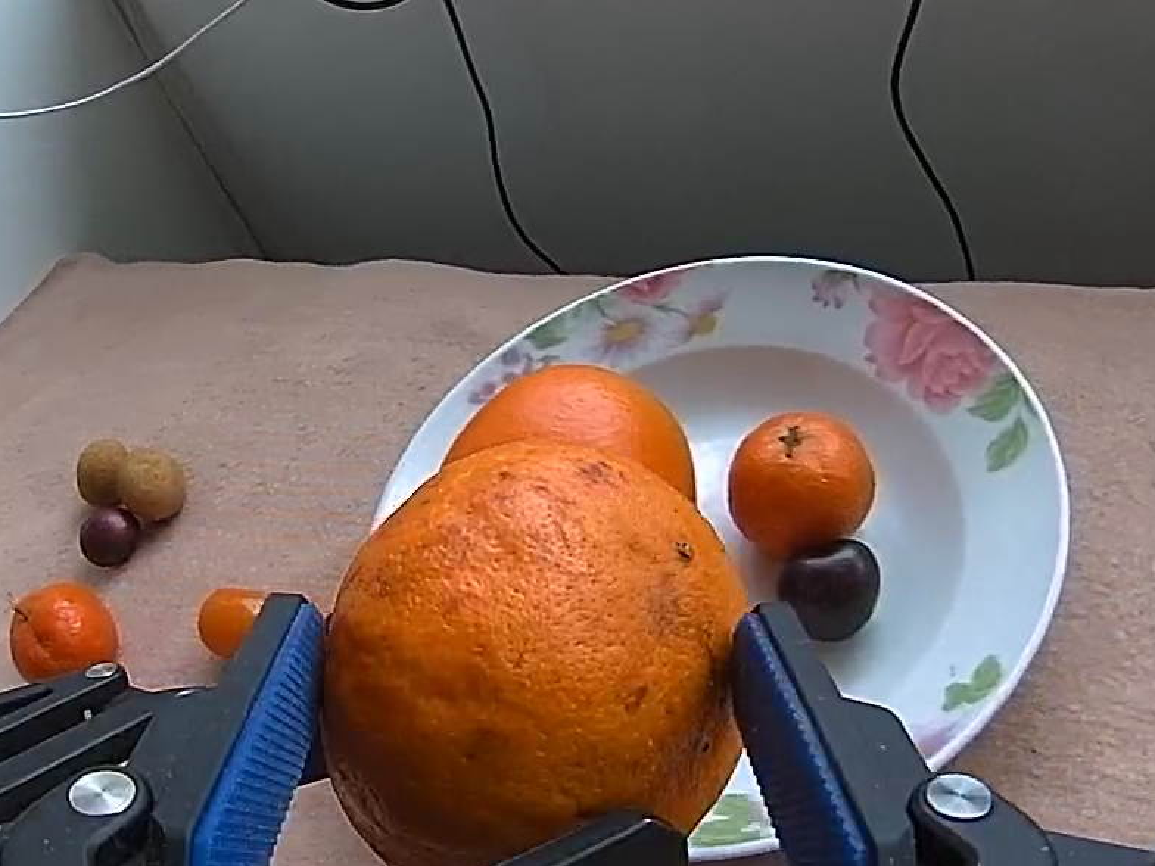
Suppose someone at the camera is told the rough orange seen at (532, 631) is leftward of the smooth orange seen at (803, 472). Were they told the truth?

yes

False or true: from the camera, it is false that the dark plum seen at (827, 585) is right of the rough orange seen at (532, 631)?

false

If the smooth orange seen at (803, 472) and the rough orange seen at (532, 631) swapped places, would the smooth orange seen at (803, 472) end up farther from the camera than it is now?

no

